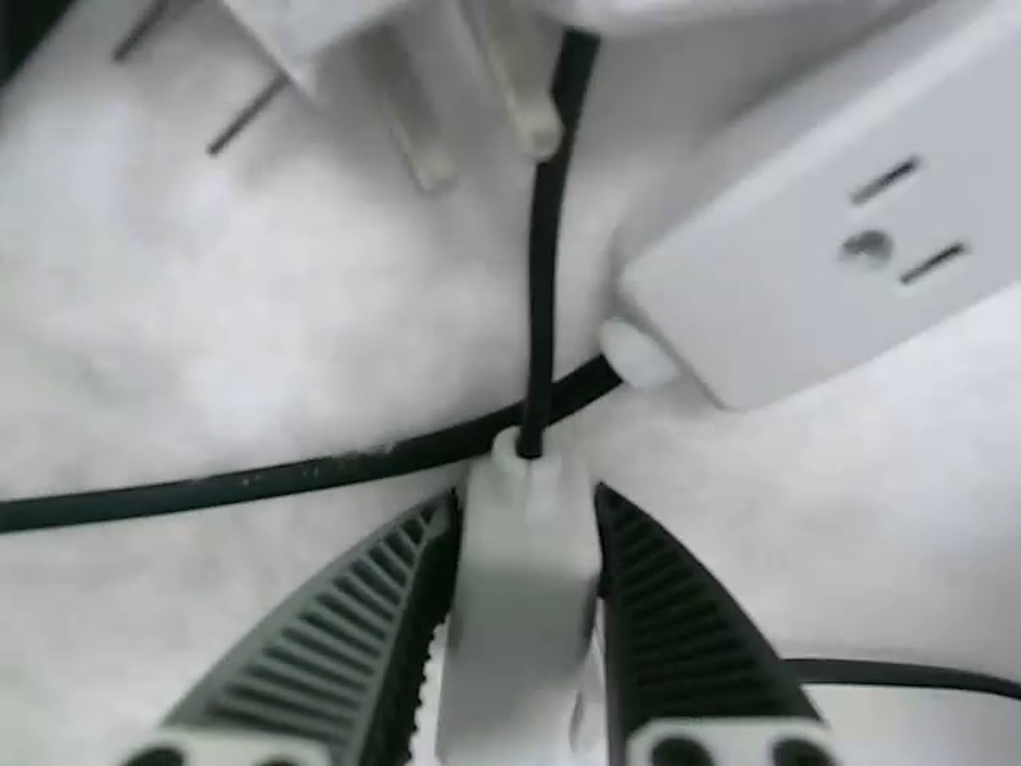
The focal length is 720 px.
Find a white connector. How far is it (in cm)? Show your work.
Pixel: (846, 219)
Opposite edges: (771, 100), (900, 341)
Size in the image = √((900 - 771)² + (341 - 100)²) = 273 px
Actual size ≈ 3.3 cm
Depth = focal length × actual size / size in the image = 720 × 3.3 / 273 = 8.7 cm
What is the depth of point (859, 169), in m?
0.077
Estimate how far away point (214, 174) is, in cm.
9.5
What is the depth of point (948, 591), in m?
0.142
